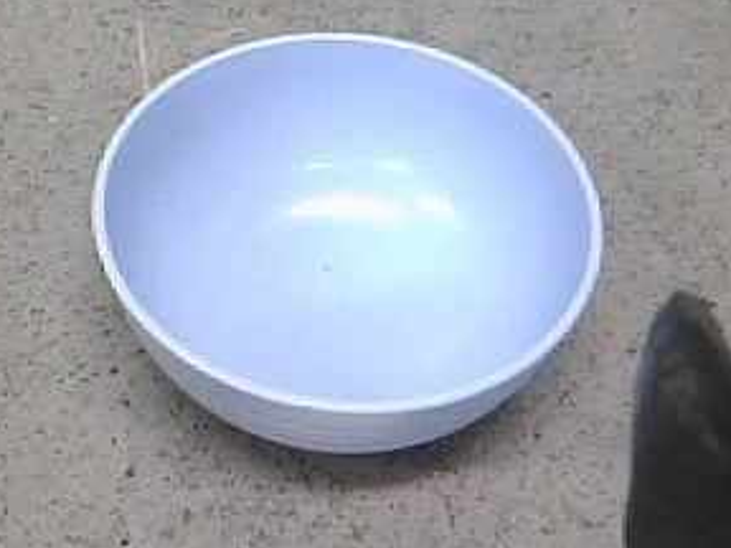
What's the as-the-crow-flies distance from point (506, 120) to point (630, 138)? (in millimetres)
87 mm.
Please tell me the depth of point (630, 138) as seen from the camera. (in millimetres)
434 mm.
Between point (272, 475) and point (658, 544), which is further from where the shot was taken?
Point (272, 475).
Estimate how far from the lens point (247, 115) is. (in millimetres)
373 mm.
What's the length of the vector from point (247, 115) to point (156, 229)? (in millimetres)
48 mm.
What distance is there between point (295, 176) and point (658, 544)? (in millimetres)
285 mm.
